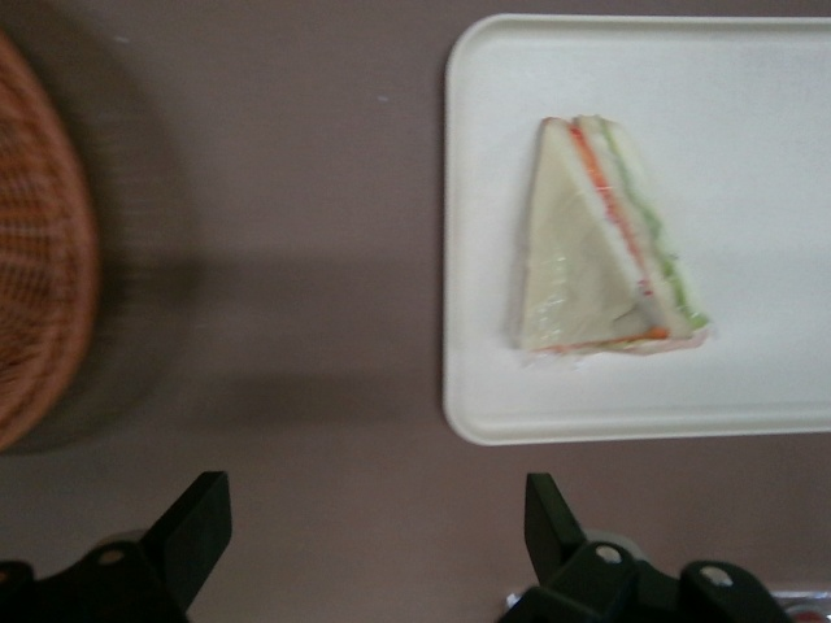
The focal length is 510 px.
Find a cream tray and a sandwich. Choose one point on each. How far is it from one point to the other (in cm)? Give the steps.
Cream tray: pixel (457, 260), depth ≈ 32.0 cm
Sandwich: pixel (597, 248), depth ≈ 29.4 cm
Offset in the image plane ≈ 8.0 cm
Depth offset = 32.0 - 29.4 = 2.6 cm
Straight-line distance = sqrt(offset in the image plane^2 + depth offset^2) = sqrt(8.0^2 + 2.6^2) = 8.4 cm
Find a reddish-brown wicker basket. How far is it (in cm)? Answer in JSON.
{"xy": [39, 260], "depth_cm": 29.2}
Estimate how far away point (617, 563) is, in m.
0.100
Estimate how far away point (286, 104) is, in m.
0.293
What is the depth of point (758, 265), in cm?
33.5
